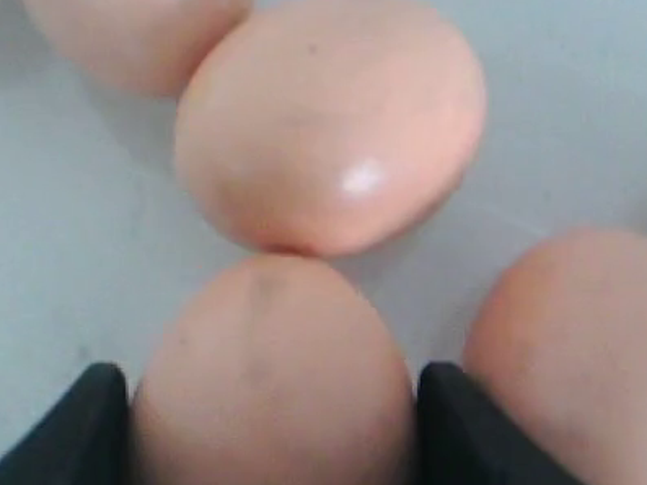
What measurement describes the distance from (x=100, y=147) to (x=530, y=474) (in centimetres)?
11.3

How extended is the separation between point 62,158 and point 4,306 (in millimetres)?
32

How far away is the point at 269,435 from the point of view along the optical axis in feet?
0.314

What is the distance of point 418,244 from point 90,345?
0.223 feet

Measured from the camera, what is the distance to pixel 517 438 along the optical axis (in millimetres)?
96

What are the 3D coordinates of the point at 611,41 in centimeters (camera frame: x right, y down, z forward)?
(6.1, -4.3, 17.4)

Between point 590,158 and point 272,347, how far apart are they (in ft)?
0.314

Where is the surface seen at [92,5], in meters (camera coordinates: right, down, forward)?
(-0.038, -0.038, 0.127)

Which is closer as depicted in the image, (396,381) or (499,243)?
(396,381)

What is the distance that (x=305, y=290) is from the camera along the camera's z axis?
0.347 feet

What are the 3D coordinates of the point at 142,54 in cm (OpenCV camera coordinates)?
(-3.1, -3.2, 13.3)

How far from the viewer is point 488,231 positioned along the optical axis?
0.538 ft

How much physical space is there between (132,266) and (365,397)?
0.075 metres

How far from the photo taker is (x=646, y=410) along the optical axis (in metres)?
0.105

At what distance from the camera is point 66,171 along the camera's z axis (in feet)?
0.539

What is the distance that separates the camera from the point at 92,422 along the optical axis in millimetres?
98

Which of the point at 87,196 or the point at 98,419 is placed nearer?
the point at 98,419

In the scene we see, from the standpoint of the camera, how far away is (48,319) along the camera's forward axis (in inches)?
6.22

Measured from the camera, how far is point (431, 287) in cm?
16.2

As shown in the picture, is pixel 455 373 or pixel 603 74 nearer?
pixel 455 373

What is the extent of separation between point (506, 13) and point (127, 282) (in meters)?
0.099
